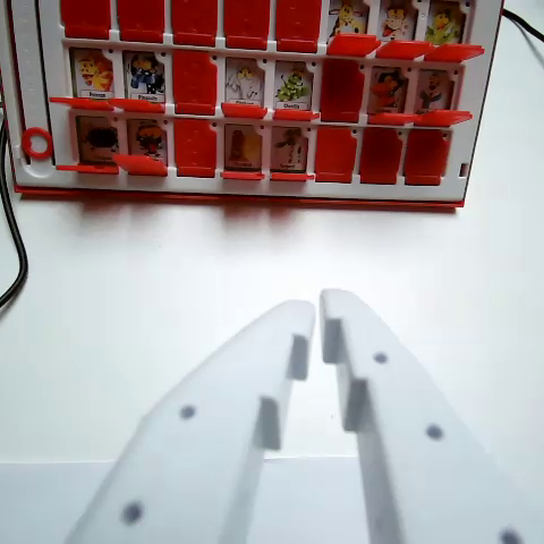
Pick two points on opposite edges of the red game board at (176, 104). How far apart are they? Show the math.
True span ≈ 30.6 cm
Edge pixels: (2, 104), (484, 104)
Apparent span = 484 - 2 = 482 px
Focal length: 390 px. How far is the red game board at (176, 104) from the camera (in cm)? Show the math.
Depth = focal length * true span / apparent span = 390 * 30.6 / 482 = 24.8 cm
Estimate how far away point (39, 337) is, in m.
0.223
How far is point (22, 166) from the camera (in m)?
0.255
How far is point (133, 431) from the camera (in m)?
0.203
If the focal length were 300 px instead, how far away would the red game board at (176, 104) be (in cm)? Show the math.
Depth = focal length * true span / apparent span = 300 * 30.6 / 482 = 19.0 cm
